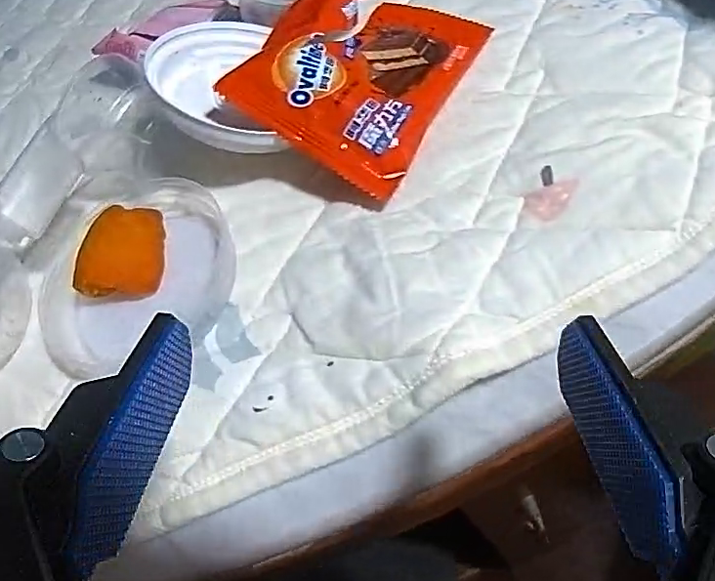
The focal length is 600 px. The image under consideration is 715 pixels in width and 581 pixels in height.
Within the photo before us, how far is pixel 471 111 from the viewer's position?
0.251 metres

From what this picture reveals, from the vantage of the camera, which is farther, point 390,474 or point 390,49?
point 390,49

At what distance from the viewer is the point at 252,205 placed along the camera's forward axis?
260 millimetres

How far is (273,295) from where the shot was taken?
0.759 ft

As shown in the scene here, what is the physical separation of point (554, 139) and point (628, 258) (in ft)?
0.208

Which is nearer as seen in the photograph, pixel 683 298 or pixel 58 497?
pixel 58 497

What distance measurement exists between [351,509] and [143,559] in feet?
0.258

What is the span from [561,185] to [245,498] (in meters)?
0.161

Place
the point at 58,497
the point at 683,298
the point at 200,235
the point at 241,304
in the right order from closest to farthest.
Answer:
the point at 58,497
the point at 683,298
the point at 241,304
the point at 200,235

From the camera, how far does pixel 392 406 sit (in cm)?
19.3

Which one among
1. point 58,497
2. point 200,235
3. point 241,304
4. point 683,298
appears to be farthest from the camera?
point 200,235

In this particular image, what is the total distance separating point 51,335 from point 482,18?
0.872 feet

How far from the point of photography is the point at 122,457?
0.290 feet

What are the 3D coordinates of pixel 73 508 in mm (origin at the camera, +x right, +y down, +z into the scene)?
(-37, 31, 71)

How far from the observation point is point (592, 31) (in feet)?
0.839

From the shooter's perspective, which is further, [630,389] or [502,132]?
[502,132]

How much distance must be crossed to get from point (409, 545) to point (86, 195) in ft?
0.970

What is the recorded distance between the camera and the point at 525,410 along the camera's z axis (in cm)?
18.8

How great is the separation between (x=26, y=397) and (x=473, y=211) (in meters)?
0.208

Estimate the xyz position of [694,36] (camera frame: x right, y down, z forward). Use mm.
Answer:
(161, -113, 233)

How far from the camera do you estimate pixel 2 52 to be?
45.6 centimetres

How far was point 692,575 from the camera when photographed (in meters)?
0.059

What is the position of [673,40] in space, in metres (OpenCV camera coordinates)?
(0.149, -0.111, 0.236)
